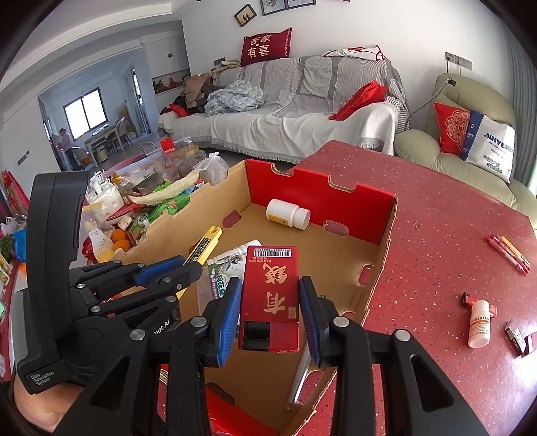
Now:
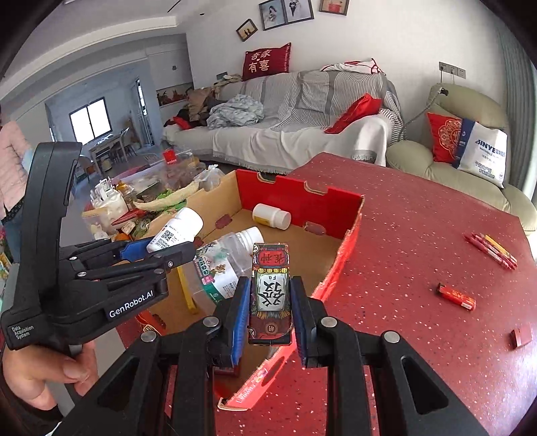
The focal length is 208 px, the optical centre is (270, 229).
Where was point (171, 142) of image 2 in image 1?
[168, 130]
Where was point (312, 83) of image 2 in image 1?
[314, 68]
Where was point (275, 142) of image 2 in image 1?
[277, 128]
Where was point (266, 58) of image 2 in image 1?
[266, 43]
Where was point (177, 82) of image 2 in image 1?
[173, 69]
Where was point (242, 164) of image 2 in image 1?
[242, 151]
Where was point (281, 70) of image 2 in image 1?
[281, 55]
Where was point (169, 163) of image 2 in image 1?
[167, 152]
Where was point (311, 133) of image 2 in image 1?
[314, 119]
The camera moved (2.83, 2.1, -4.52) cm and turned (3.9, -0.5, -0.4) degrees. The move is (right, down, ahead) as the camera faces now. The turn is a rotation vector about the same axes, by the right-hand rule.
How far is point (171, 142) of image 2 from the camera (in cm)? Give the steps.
In image 1: (168, 130)
Lens distortion: too large to triangulate
Depth by eye: about 226.1 cm
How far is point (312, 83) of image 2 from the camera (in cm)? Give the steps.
In image 1: (314, 68)
Lens distortion: too large to triangulate
Depth by eye: about 149.3 cm
